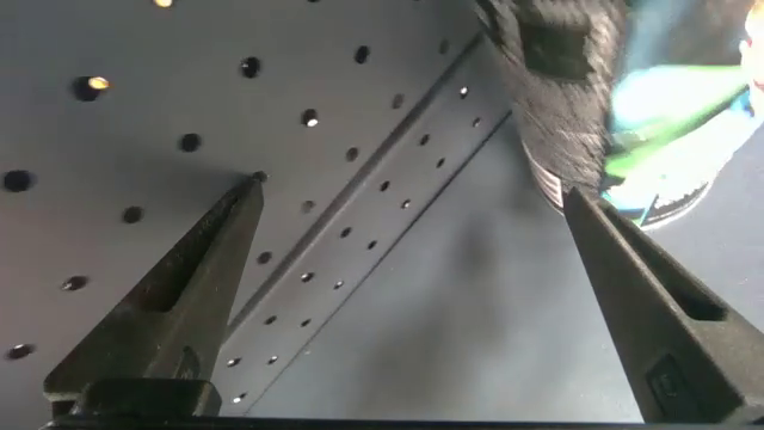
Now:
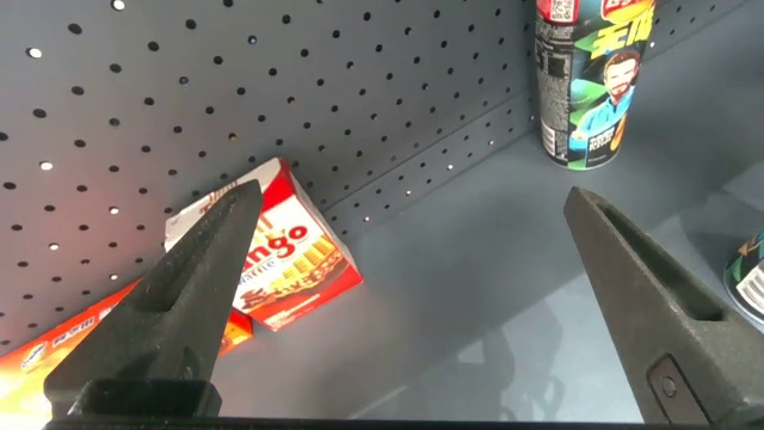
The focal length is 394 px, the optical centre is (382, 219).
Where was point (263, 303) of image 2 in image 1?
out of view
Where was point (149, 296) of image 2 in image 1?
on the gripper
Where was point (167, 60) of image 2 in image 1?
out of view
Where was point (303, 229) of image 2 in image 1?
out of view
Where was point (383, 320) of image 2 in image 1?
out of view
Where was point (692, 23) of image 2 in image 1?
out of view
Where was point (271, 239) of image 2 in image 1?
out of view
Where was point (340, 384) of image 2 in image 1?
out of view
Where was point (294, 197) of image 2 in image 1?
out of view
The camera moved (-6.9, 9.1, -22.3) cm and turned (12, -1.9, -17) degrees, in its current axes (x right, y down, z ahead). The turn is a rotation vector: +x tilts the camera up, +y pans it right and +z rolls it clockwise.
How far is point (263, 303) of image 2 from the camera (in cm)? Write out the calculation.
Same point in image 1: out of view, so can't triangulate
Depth ≈ 33.9 cm
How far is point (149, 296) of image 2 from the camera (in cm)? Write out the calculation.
Same point in image 1: it moves with the camera, so can't triangulate
Depth ≈ 7.9 cm
